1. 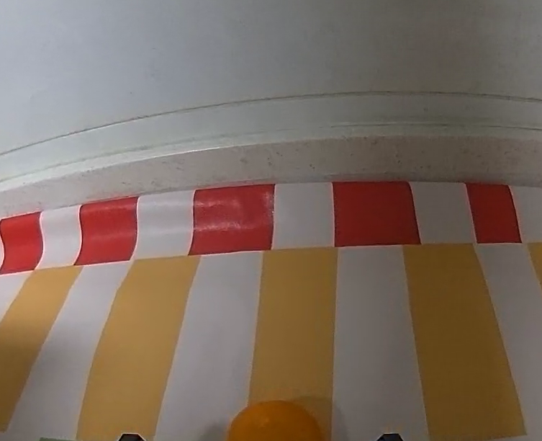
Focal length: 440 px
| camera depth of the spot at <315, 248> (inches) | 8.8 |
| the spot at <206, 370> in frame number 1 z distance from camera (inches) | 6.6 |
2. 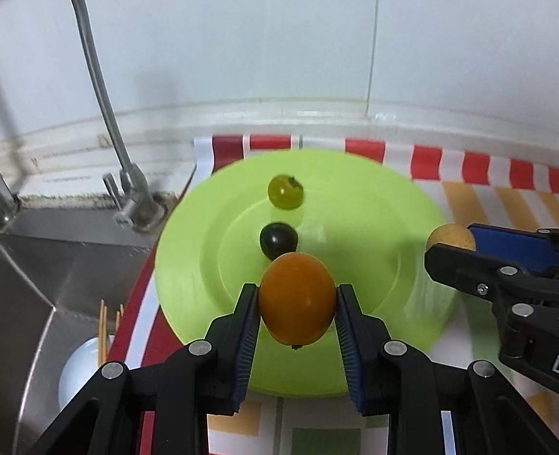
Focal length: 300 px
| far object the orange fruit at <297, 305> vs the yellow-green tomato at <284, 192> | yellow-green tomato |
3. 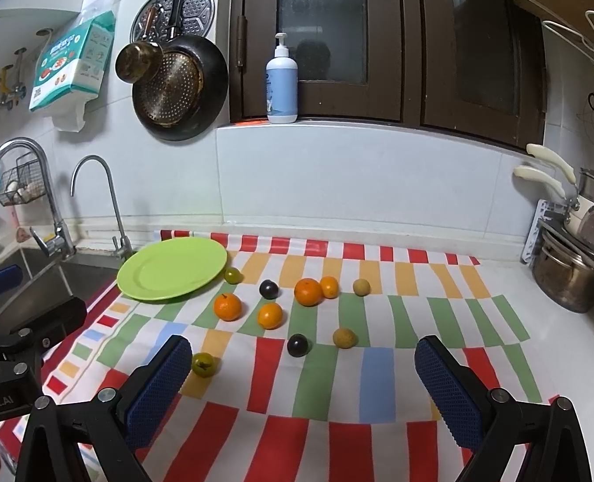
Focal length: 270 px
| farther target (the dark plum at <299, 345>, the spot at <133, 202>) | spot at <133, 202> |
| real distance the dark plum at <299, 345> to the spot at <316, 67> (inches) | 20.8 |
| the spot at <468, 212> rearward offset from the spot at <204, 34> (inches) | 3.7 |
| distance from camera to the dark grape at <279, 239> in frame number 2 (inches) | 7.9 |
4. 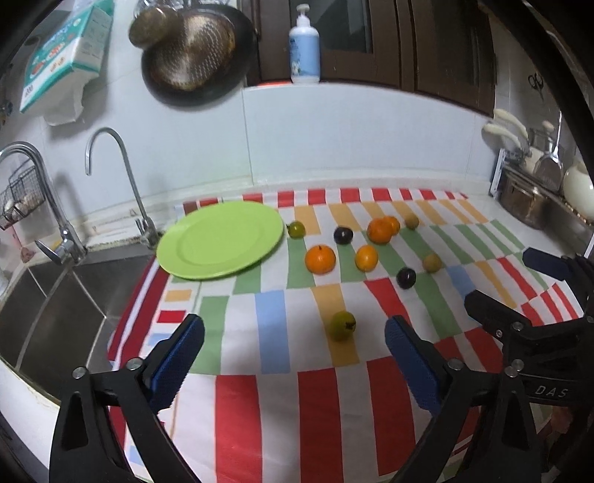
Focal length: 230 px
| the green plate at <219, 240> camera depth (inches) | 14.8 |
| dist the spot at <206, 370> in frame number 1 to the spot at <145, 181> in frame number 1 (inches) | 4.9 |
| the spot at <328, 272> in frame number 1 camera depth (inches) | 8.1 |
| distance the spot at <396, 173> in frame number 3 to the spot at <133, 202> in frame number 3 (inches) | 24.0 |
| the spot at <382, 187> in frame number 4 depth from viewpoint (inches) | 19.2 |
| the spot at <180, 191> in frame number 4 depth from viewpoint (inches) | 17.8 |
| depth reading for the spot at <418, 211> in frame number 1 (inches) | 8.9 |
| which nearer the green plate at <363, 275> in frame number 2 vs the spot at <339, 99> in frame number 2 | green plate at <363, 275> in frame number 2 |
